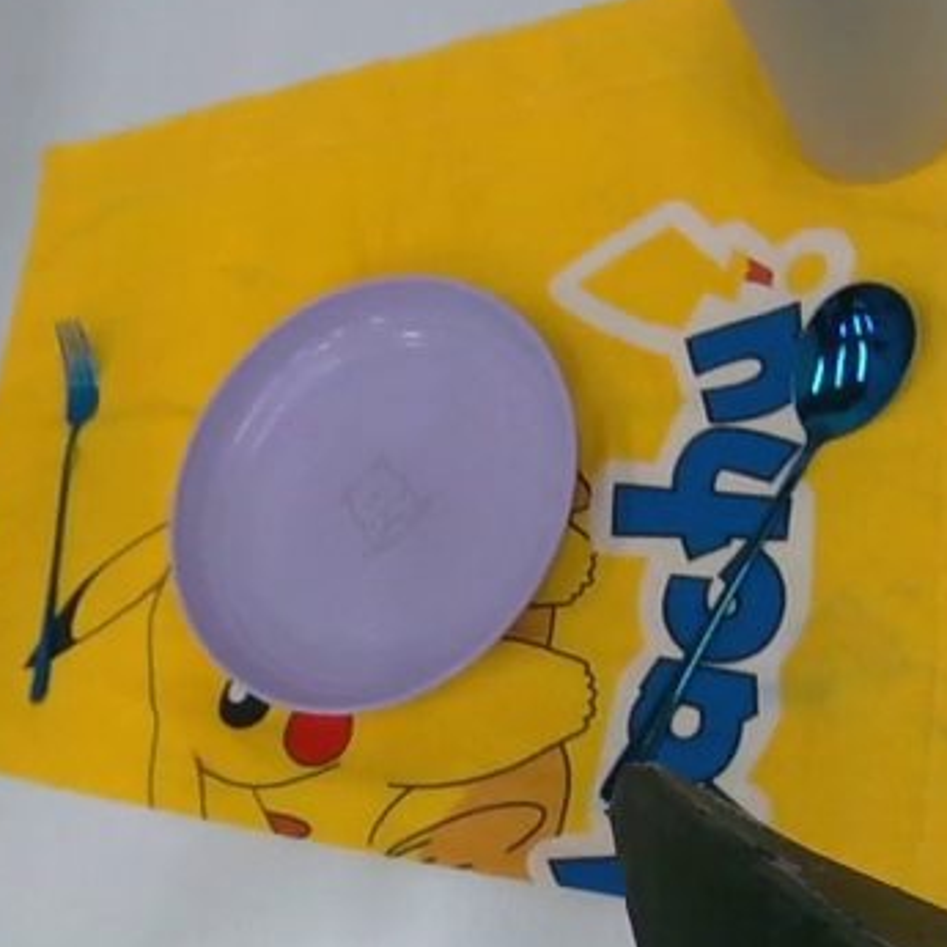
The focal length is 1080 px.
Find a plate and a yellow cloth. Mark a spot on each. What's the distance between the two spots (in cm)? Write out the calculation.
Plate: at (377, 484), depth ≈ 48.9 cm
Yellow cloth: at (588, 163), depth ≈ 47.0 cm
Offset in the image plane ≈ 16.7 cm
Depth offset = 48.9 - 47.0 = 1.9 cm
Distance = √(offset in the image plane² + depth offset²) = √(16.7² + 1.9²) = 16.8 cm
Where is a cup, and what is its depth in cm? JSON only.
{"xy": [871, 48], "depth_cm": 32.9}
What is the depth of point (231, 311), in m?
0.563
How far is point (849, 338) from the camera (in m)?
0.378
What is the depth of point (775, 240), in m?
0.419
